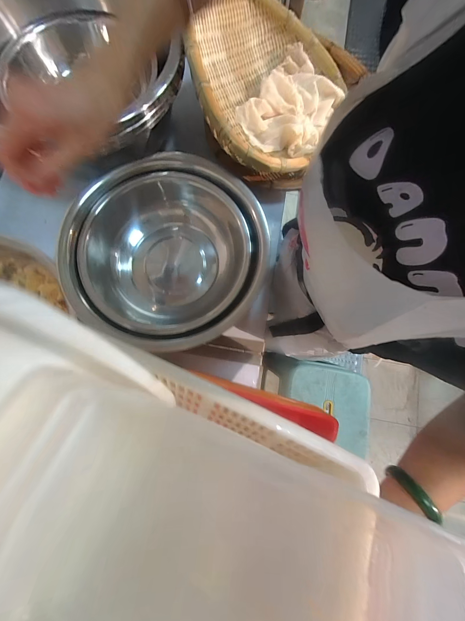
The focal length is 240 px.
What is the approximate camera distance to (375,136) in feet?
0.533

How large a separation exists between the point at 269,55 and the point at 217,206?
37.3 centimetres

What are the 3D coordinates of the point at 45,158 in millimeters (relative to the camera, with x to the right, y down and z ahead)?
(-164, -133, 212)

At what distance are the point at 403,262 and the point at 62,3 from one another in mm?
762

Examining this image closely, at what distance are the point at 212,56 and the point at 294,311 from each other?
1.708 ft

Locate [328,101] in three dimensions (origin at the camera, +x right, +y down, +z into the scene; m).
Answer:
(0.205, -0.443, 0.513)

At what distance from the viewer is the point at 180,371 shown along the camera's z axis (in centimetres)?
28.2

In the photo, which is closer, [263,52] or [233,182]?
[233,182]

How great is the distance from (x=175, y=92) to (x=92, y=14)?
0.840 feet

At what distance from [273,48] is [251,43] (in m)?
0.050

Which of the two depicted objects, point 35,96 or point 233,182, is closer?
point 35,96

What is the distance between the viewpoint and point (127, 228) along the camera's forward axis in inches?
18.81

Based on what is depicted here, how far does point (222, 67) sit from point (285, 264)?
438mm

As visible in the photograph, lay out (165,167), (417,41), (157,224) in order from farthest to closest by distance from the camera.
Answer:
(157,224) → (165,167) → (417,41)

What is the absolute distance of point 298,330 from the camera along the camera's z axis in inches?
18.52

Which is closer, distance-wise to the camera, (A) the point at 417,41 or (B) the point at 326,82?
(A) the point at 417,41

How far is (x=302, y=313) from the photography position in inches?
16.58

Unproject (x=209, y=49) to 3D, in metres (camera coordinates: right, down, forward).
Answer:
(-0.045, -0.501, 0.467)

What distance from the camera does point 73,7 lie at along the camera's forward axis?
470 mm

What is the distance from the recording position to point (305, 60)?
508 mm

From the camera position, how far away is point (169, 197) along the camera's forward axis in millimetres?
473

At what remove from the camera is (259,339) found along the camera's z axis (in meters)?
0.494

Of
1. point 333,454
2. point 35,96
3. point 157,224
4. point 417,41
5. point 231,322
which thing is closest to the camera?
point 417,41
